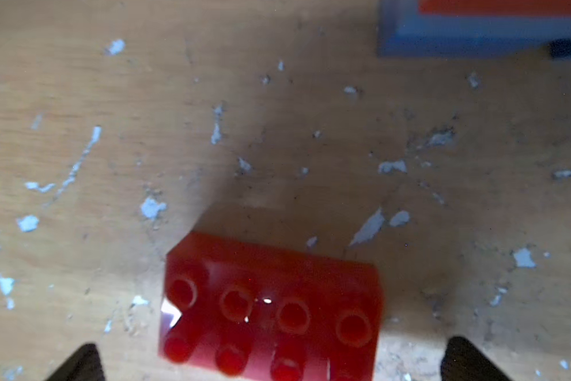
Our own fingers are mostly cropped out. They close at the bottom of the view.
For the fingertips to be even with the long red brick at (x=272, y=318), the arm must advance 15 mm.
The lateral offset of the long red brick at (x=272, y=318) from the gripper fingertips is 2 mm to the right.
